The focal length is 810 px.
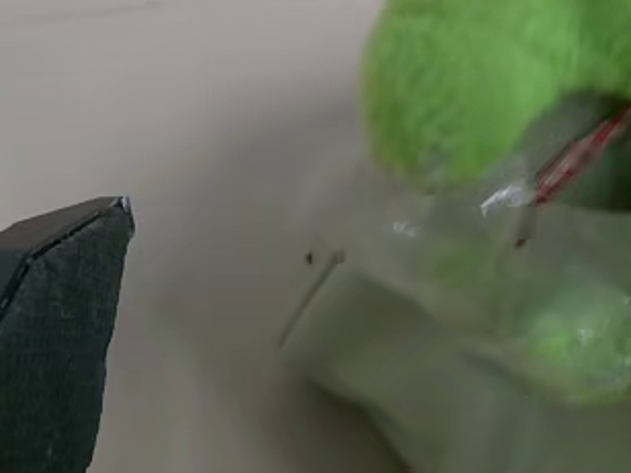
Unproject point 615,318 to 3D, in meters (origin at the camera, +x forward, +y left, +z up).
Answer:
(0.122, -0.045, -0.012)

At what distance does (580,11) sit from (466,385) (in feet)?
0.260

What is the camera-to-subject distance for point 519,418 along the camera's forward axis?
15.4 centimetres

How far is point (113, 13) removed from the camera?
0.270 meters

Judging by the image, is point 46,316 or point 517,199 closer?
point 46,316

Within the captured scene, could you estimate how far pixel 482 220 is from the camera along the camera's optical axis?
12.9 cm

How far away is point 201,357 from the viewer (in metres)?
0.190

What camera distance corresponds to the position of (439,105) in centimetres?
10.8

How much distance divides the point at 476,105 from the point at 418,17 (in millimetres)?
15

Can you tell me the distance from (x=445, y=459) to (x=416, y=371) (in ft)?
0.066

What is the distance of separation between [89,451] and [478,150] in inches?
2.45

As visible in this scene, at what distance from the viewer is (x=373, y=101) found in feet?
0.375

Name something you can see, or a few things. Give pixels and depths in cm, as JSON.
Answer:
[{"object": "keychain", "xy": [607, 91], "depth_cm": 11.8}]

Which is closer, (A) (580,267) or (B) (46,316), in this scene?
(B) (46,316)

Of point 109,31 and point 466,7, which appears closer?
point 466,7

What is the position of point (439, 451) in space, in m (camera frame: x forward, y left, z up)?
(0.172, -0.026, -0.045)

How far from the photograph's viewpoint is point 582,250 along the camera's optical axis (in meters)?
0.125

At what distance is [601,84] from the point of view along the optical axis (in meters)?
0.115
